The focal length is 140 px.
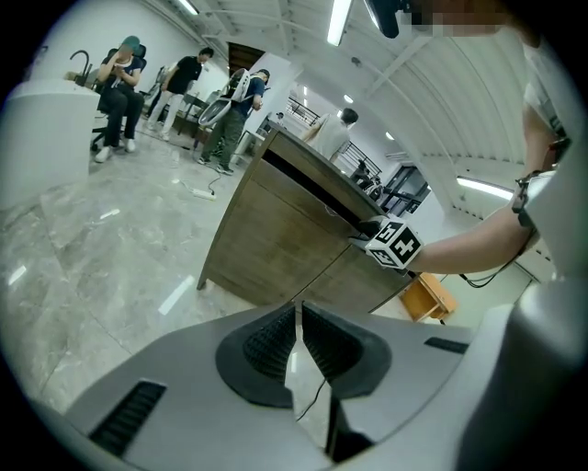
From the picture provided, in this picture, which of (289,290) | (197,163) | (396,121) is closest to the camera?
(289,290)

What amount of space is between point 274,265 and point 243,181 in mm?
298

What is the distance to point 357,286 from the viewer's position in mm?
523

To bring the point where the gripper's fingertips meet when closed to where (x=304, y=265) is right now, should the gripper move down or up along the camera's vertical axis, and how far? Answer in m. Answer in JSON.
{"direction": "down", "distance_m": 0.061}

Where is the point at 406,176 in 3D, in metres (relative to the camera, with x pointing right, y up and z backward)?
(5.158, 2.688, -5.303)

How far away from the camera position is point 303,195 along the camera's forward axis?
380 mm

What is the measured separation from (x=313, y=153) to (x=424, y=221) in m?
5.218

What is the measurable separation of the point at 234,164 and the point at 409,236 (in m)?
3.138

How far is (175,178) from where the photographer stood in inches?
42.76

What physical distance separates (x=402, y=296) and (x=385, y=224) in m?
3.870

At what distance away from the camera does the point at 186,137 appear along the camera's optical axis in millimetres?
2169

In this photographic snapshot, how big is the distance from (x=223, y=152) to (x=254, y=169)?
2.059 m

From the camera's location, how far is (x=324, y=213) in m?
0.401

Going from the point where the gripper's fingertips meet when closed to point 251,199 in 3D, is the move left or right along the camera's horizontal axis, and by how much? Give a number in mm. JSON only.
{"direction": "left", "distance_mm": 140}

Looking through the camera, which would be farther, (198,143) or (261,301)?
(198,143)

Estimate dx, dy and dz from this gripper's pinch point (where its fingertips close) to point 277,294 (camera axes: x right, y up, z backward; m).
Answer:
(-0.089, -0.209, -0.450)

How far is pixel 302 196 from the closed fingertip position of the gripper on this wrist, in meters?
0.312

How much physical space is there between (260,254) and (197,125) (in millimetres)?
3789

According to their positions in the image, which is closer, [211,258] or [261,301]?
[211,258]

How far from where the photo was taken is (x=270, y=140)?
1.042 ft

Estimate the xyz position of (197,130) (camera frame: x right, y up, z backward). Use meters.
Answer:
(-2.283, 2.360, -2.346)

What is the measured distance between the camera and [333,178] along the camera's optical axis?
13.87 inches

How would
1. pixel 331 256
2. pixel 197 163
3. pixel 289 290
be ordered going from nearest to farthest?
1. pixel 331 256
2. pixel 289 290
3. pixel 197 163

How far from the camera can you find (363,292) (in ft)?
1.760

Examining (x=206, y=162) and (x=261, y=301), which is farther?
(x=206, y=162)

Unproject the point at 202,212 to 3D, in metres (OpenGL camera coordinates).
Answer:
(-0.774, 0.166, -1.012)

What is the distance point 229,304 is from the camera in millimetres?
637
